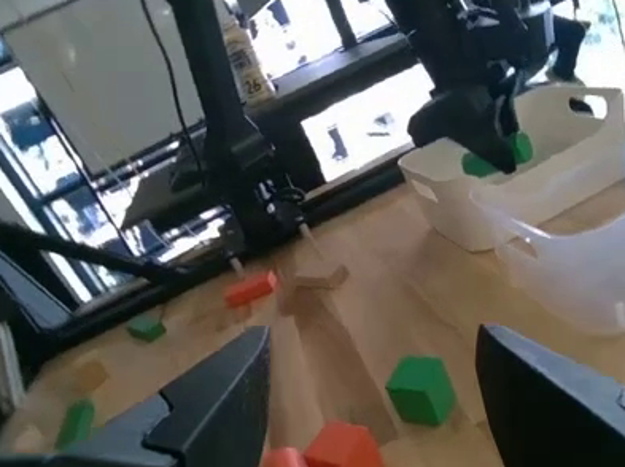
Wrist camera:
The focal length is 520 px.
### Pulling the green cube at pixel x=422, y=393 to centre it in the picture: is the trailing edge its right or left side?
right

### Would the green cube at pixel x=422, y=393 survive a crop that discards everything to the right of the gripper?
no

